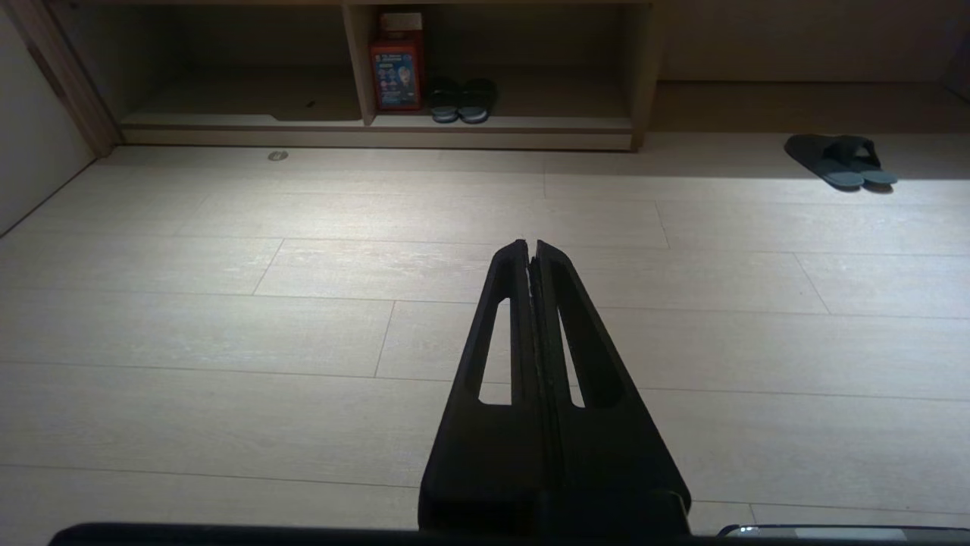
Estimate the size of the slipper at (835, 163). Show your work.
Actual size ≈ 24.5 cm
Edges: (795, 135), (863, 182)
Apparent size = √((863 - 795)² + (182 - 135)²) = 83 px
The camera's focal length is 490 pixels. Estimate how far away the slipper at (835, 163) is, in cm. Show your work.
Distance = focal length × actual size / apparent size = 490 × 24.5 / 83 = 144.6 cm
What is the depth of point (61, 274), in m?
1.11
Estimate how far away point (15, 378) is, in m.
0.90
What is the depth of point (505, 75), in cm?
171.2
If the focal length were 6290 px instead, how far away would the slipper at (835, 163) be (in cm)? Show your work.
Distance = focal length × actual size / apparent size = 6290 × 24.5 / 83 = 1856.7 cm
